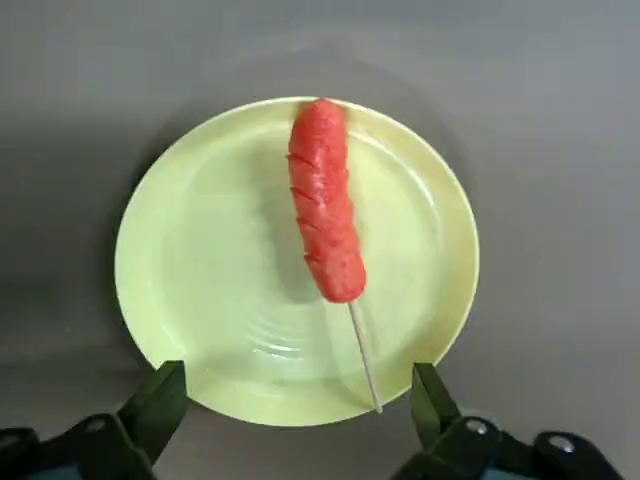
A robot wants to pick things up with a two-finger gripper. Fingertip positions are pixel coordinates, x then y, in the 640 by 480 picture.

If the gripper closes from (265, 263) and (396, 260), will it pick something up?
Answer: Yes

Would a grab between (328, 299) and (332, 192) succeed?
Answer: No

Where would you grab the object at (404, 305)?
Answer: [[288, 276], [379, 266]]

